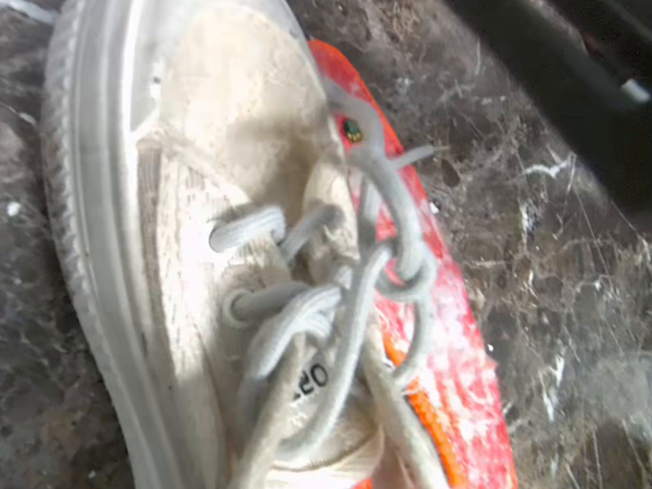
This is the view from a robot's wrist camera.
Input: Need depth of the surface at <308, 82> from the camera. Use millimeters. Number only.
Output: 141
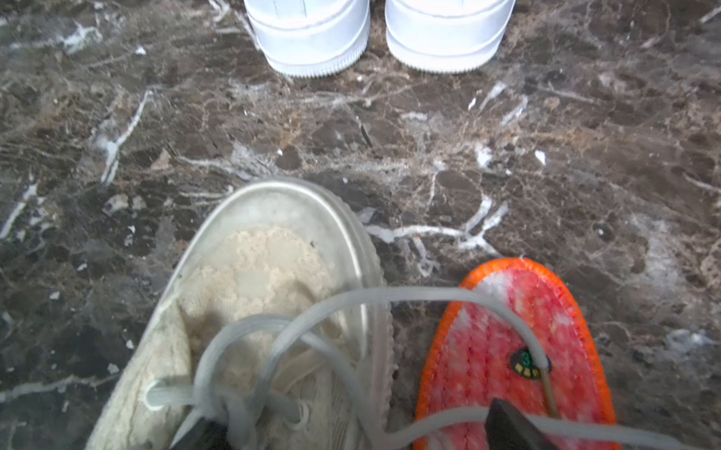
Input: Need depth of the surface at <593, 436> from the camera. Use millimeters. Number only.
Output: 112
